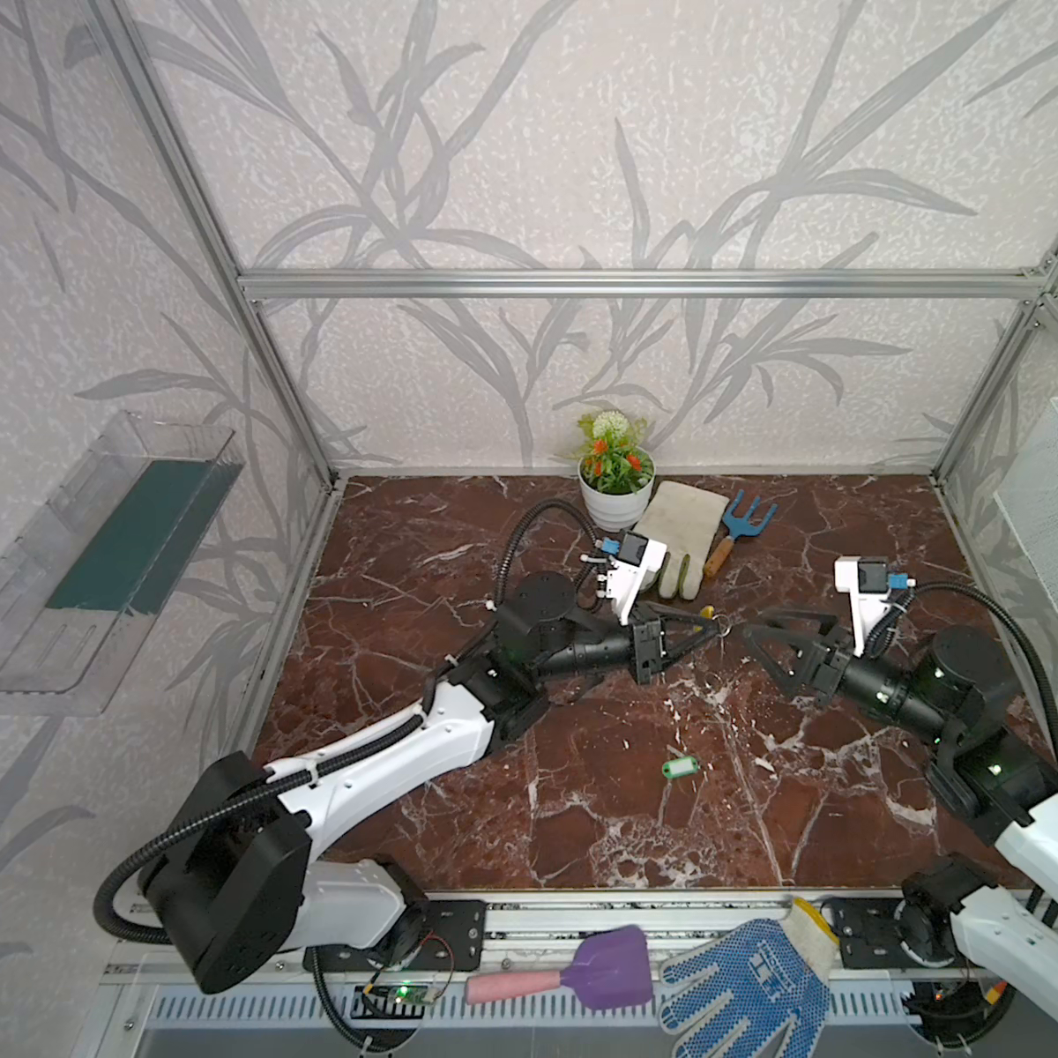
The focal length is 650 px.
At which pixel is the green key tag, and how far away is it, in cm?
(675, 768), 87.9 cm
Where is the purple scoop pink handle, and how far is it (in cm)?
(612, 968), 72.6 cm
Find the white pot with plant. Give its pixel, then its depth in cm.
(617, 468), 102.8 cm
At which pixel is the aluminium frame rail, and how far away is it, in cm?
(253, 281), 95.9 cm
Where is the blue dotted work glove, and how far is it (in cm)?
(778, 971), 72.4 cm
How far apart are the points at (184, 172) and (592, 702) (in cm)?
88.8
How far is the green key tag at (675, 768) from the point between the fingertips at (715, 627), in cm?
29.1
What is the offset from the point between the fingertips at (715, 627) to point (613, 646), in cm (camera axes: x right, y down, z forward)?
-10.9, 1.2, -4.6
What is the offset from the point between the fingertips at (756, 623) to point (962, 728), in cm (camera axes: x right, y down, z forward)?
14.0, 6.7, -14.1
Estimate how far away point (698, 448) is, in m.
1.253
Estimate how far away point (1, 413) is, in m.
0.614
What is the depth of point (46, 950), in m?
0.658
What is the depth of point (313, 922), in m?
0.530
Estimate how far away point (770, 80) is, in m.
0.797
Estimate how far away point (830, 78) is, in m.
0.793
